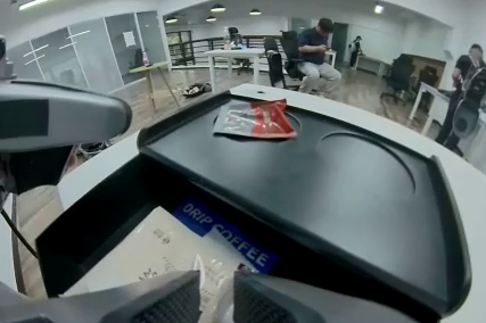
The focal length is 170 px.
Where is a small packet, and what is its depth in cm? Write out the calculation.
Position in the image: (241, 119)
Opposite edges: (216, 119), (287, 119)
Size in pixels = 287 - 216 = 71 px
True size ~ 6.7 cm
Depth = focal length * true size / size in pixels = 170 * 6.7 / 71 = 16.0 cm
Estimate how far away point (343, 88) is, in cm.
287.7
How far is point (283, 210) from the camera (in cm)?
8.5
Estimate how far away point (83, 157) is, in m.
1.724
